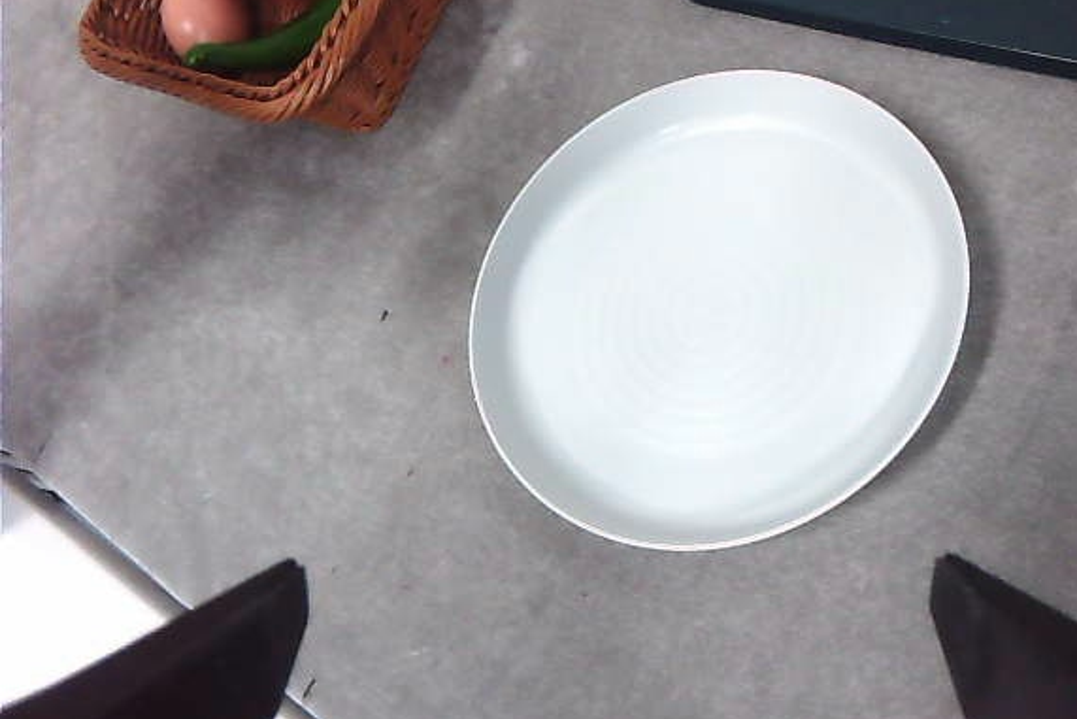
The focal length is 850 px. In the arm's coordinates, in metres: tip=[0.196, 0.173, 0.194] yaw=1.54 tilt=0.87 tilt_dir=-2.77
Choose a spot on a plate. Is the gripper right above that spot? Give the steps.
Plate: pixel (715, 308)
Going straight down, the gripper lands at: (852, 676)
Gap right in the picture ≈ -0.034 m
Gap up in the picture ≈ 0.131 m
Picture right, in the arm's axes = (cos(yaw), sin(yaw)) = (cos(1.54), sin(1.54)) = (0.031, 1.000)
Picture up, in the arm's axes = (-sin(yaw), cos(yaw)) = (-1.000, 0.031)
Move = gap right × picture right + gap up × picture up = -0.034 × (0.031, 1.000) + 0.131 × (-1.000, 0.031) = (-0.132, -0.030) m
New position = tip + move = (0.196, 0.173) + (-0.132, -0.030) = (0.064, 0.143) m
Length of the move = √((-0.132)² + (-0.030)²) = 0.135 m
Lined up (within 0.02 m)? 0.135 ≥ 0.02, so no
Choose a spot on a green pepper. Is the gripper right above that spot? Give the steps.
Green pepper: pixel (293, 34)
Going straight down, the gripper lands at: (852, 676)
Gap right in the picture ≈ -0.220 m
Gap up in the picture ≈ 0.291 m
Picture right, in the arm's axes = (cos(yaw), sin(yaw)) = (cos(1.54), sin(1.54)) = (0.031, 1.000)
Picture up, in the arm's axes = (-sin(yaw), cos(yaw)) = (-1.000, 0.031)
Move = gap right × picture right + gap up × picture up = -0.220 × (0.031, 1.000) + 0.291 × (-1.000, 0.031) = (-0.298, -0.211) m
New position = tip + move = (0.196, 0.173) + (-0.298, -0.211) = (-0.102, -0.038) m
Length of the move = √((-0.298)² + (-0.211)²) = 0.365 m
Lined up (within 0.02 m)? 0.365 ≥ 0.02, so no
